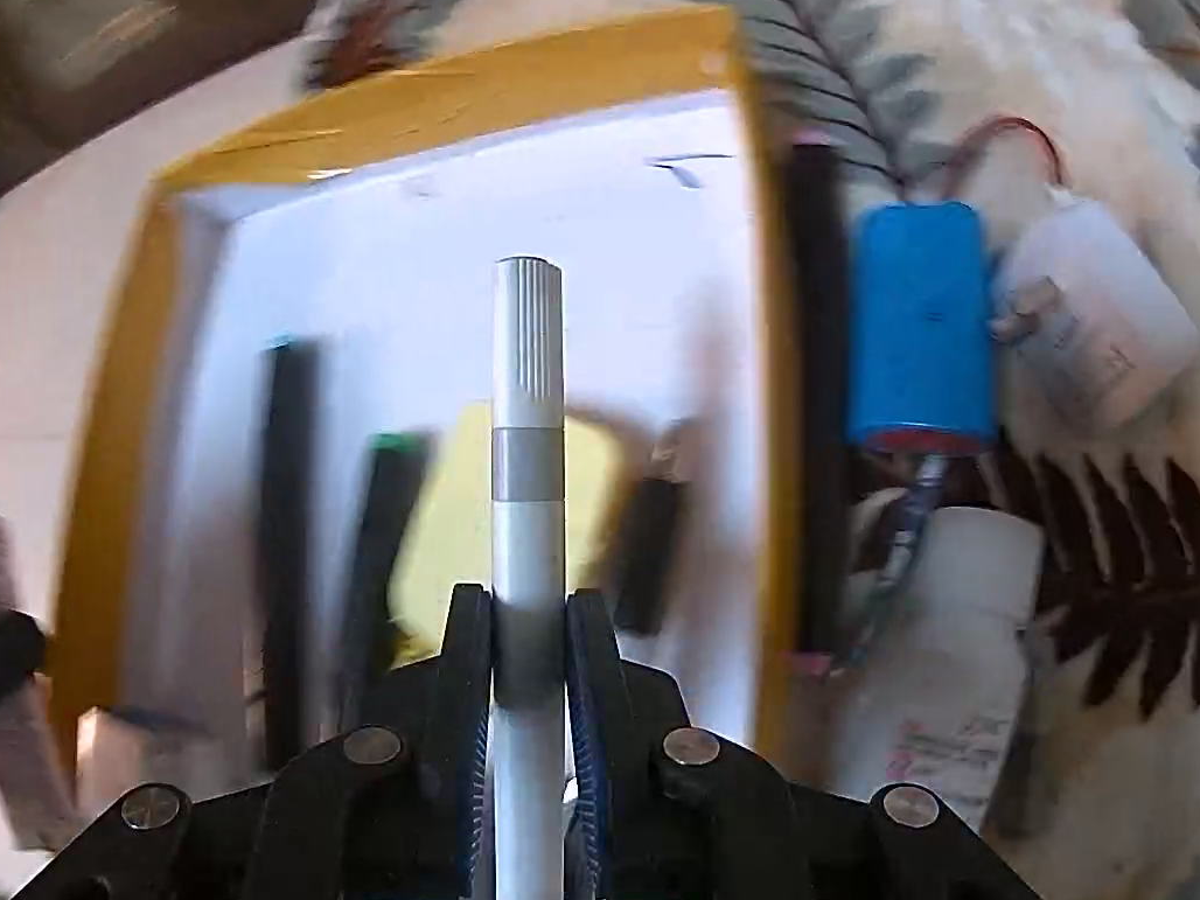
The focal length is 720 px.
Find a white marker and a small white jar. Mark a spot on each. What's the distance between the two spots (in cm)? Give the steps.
White marker: at (529, 426), depth ≈ 11.6 cm
Small white jar: at (1093, 327), depth ≈ 12.2 cm
Difference in the image plane ≈ 12.8 cm
Depth difference = 12.2 − 11.6 = 0.6 cm
Distance = √(difference in the image plane² + depth difference²) = √(12.8² + 0.6²) = 12.8 cm
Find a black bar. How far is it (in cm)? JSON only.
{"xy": [818, 403], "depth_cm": 15.9}
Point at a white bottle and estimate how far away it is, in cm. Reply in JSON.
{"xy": [947, 671], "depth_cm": 12.1}
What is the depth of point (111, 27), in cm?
112.6
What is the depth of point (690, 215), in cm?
19.2
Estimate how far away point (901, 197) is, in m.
0.176
